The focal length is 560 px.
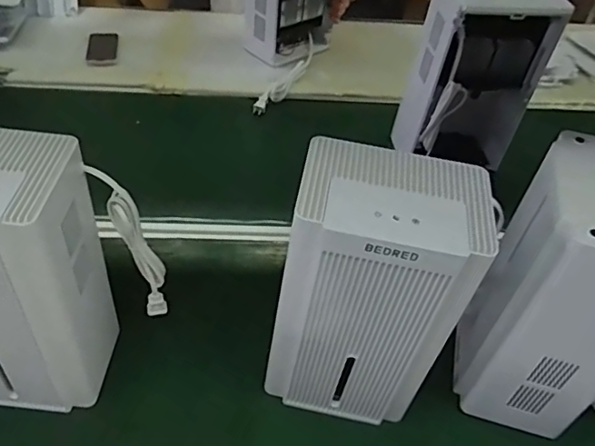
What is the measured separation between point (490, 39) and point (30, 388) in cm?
89.8

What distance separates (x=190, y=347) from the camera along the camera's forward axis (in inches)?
38.14

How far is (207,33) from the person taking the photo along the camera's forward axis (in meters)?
1.464

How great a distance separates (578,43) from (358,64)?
2.078 ft

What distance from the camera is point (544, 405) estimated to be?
2.382ft

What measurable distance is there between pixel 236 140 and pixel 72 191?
60.0 cm

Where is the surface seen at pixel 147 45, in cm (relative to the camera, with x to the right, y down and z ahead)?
(-36.4, -43.0, 134.9)

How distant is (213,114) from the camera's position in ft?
3.902

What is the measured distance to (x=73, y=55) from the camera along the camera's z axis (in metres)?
1.291

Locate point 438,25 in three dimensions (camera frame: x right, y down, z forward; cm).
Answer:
(23.9, -33.6, 97.4)

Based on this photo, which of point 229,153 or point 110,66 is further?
point 110,66

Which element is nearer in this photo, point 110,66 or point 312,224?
point 312,224

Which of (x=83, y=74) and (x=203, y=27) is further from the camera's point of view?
(x=203, y=27)

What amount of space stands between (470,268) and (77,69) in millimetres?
1056

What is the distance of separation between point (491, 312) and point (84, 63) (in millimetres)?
1045

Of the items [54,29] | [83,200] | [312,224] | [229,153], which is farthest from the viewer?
[54,29]

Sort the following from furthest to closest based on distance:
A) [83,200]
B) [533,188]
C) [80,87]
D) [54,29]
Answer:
1. [54,29]
2. [80,87]
3. [533,188]
4. [83,200]

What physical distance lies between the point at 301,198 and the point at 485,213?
0.181 m

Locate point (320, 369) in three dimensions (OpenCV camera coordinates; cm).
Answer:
(2.8, 18.0, 69.3)

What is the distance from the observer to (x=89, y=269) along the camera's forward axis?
2.133 feet

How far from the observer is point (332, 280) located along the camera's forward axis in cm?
56.8

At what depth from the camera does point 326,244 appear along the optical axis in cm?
53.5

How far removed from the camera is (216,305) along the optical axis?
97.1 centimetres
